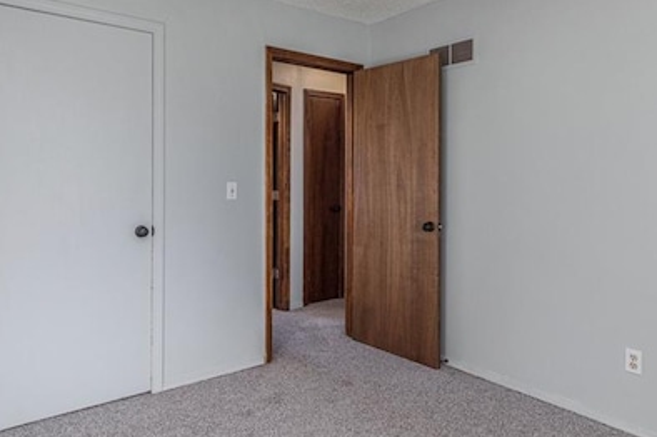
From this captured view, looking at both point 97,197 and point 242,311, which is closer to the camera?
point 97,197

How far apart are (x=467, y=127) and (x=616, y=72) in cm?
93

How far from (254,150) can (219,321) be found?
1.08m

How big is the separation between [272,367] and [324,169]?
7.38 ft

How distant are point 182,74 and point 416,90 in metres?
1.50

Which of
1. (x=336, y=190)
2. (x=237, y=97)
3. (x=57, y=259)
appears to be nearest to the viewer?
(x=57, y=259)

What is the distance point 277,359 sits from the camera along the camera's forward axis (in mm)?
3638

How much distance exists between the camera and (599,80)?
2699 millimetres

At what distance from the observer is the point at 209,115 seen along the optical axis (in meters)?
3.18

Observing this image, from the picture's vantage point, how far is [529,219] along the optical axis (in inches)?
121

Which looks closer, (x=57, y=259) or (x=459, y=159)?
(x=57, y=259)

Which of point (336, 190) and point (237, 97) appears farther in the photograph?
point (336, 190)

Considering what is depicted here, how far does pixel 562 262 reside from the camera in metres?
2.95

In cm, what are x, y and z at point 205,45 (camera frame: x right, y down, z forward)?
(-75, -105, 313)

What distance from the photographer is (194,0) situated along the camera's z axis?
306 cm

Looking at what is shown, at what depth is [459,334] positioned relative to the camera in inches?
139

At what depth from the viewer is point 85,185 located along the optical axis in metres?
2.71

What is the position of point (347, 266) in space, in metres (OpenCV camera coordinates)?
(0.14, 0.35, 4.14)

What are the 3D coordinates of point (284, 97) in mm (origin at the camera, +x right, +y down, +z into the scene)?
(-409, -1115, 4805)

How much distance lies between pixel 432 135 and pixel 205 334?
1867mm

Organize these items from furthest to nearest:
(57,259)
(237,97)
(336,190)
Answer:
(336,190) > (237,97) > (57,259)

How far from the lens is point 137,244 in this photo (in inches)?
116

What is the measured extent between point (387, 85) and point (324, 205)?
1.82 m
